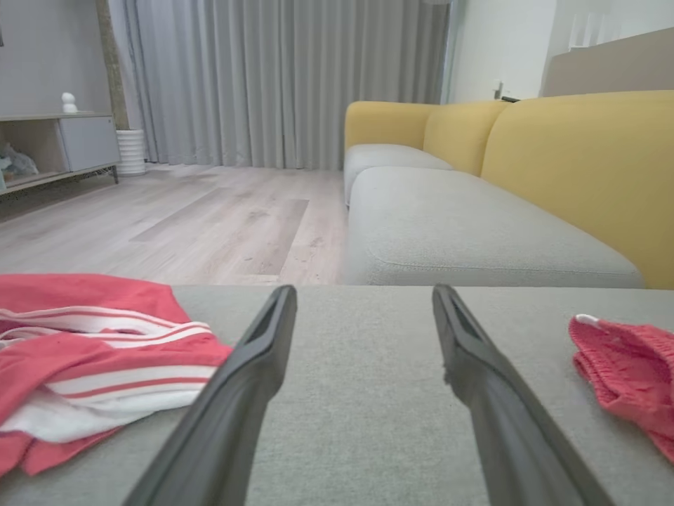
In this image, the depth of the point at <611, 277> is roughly 0.584 metres.
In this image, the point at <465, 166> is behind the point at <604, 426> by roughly 1.526 metres.
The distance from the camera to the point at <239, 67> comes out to 3.409 metres.
